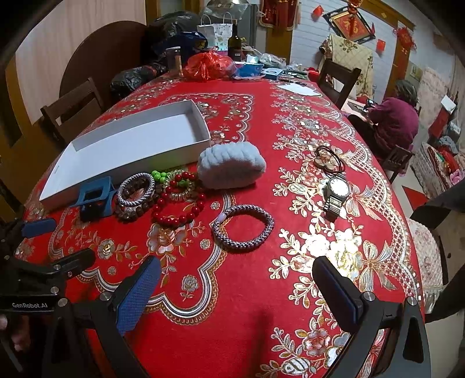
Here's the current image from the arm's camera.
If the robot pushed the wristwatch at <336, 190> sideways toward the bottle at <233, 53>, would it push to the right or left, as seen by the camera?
Left
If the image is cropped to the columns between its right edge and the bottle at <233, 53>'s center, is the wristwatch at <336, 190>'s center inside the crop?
Yes
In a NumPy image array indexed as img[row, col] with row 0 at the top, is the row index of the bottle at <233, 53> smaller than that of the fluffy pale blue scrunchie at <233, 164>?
Yes
